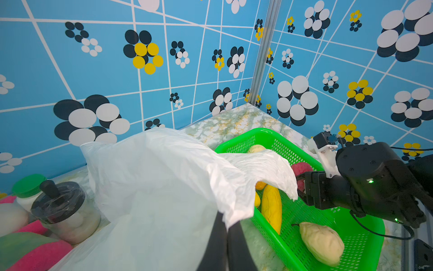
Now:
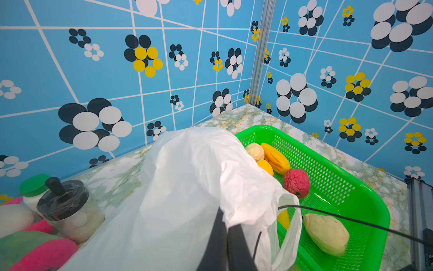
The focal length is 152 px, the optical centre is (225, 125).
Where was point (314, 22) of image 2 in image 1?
[320, 25]
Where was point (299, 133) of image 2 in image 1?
[298, 136]
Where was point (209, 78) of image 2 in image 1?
[210, 77]
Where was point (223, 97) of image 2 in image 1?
[224, 95]
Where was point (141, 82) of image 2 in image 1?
[140, 79]
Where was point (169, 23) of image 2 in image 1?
[171, 18]
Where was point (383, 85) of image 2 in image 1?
[386, 94]
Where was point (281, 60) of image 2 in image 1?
[284, 61]
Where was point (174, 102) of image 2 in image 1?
[173, 100]
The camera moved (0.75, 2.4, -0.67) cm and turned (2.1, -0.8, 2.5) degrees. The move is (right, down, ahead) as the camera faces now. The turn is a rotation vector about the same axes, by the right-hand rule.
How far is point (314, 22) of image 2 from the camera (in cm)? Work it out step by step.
Match in image 1: (320, 25)
Lens distortion: small, but non-square pixels can throw off triangulation
Depth ≈ 60.8 cm
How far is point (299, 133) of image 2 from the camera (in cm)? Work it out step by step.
Match in image 1: (298, 136)
Lens distortion: small
Without the rotation = (298, 136) rotated by (-2.1, 0.8, -2.5) degrees = (301, 138)
Parallax in y = 138 - 133 = 5 px, too small to triangulate
Depth ≈ 69.5 cm
